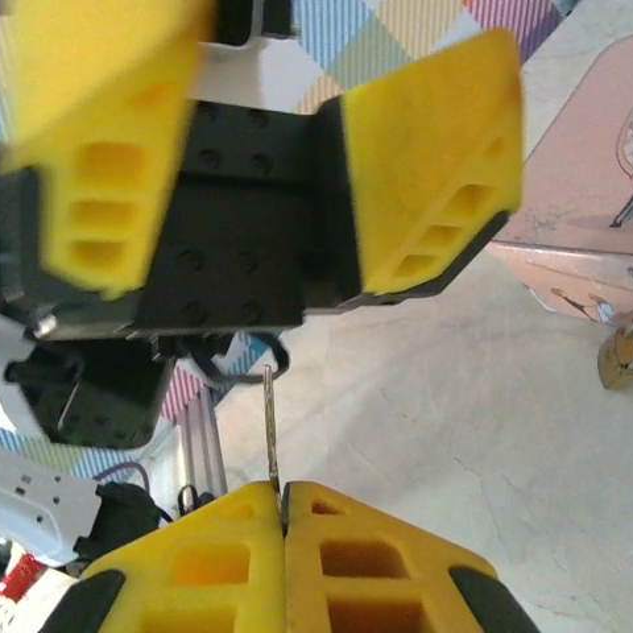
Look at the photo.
If the hand sits mid-frame, which side of it, right or left, has more room to spare because of the small brass padlock located at 619,358?
left
When adding a border on one side to centre the small brass padlock located at 619,358, which side gets the border, right or left?
right
